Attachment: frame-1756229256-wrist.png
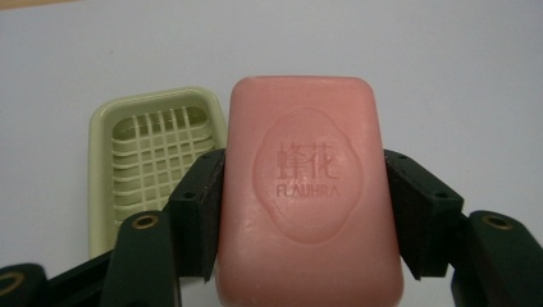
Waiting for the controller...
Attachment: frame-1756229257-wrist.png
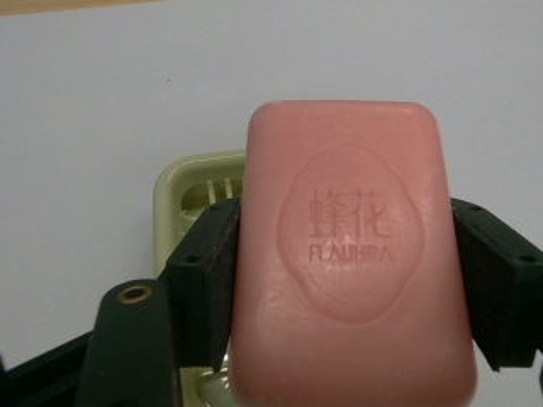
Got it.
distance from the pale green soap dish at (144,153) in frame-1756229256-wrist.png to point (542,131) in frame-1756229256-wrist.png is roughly 0.340 m
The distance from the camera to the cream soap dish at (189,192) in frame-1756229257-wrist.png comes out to 0.186 m.
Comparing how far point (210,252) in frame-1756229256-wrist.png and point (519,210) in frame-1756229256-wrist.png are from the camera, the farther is point (519,210) in frame-1756229256-wrist.png.
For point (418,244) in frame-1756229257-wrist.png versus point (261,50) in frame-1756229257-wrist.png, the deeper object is point (261,50) in frame-1756229257-wrist.png.
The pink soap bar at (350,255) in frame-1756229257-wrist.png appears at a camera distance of 0.070 m.
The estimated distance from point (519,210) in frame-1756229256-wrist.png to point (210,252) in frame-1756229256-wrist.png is 0.246 m.
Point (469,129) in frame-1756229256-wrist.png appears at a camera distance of 0.245 m.
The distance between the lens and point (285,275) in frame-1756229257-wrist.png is 0.070 m.
